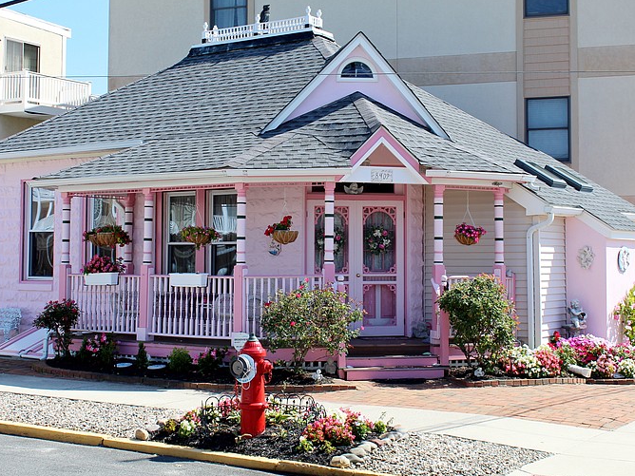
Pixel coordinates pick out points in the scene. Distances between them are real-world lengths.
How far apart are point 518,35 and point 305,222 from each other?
30.7 feet

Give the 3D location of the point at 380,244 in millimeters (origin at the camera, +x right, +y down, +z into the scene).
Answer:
(1161, 122, 15826)

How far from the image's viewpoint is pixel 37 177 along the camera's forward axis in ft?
54.9

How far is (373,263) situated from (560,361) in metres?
3.73

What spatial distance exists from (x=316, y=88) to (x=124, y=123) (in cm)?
437

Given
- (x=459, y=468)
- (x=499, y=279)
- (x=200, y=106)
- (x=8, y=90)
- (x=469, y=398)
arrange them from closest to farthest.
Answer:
(x=459, y=468), (x=469, y=398), (x=499, y=279), (x=200, y=106), (x=8, y=90)

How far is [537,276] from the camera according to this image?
15.9 meters

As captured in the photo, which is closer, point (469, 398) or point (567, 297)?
point (469, 398)

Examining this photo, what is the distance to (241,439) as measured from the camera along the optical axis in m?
9.22

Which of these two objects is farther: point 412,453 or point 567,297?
point 567,297

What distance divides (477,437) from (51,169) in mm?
12143

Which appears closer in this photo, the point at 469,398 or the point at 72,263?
the point at 469,398

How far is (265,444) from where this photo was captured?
30.0 feet

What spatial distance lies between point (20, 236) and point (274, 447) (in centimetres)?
1162

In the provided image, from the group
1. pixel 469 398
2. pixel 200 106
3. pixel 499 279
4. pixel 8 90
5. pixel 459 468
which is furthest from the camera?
pixel 8 90

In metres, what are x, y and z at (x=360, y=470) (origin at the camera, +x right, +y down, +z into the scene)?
(0.41, 2.22, 8.23)

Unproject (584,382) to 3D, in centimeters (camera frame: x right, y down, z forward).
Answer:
(434, 235, 1402)

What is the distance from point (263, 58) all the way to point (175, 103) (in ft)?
7.40

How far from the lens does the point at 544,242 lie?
16.2 metres

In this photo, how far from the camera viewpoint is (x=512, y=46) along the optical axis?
21.7 metres

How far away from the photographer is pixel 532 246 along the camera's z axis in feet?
52.3

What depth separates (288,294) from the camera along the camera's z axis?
1403 cm

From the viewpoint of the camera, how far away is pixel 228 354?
14.2 m
